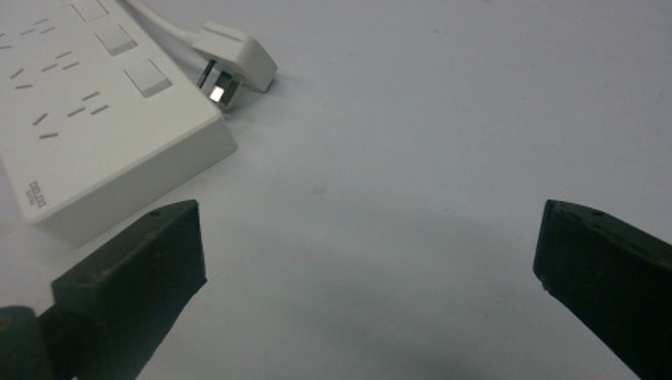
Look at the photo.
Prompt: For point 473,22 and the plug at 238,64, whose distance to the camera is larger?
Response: Point 473,22.

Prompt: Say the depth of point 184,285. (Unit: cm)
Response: 8.1 cm.

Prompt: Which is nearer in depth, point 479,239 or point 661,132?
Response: Point 479,239.

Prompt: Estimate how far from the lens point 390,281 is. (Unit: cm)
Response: 13.7 cm.

